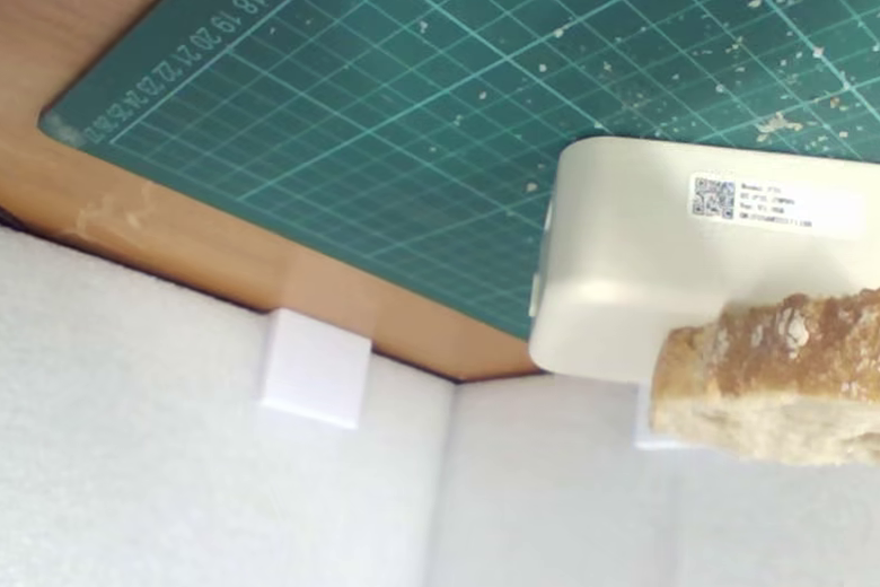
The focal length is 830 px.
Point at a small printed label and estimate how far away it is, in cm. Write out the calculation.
Position in the image: (785, 208)
Endpoints: (691, 195), (861, 217)
Span in pixels = √((861 − 691)² + (217 − 195)²) = 171 px
True span ≈ 5.8 cm
Depth = focal length × true span / span in pixels = 830 × 5.8 / 171 = 28.2 cm
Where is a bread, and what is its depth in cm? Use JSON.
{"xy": [830, 379], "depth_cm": 23.5}
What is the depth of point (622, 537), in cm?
53.2
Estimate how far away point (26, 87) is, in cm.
33.7
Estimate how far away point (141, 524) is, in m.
0.506
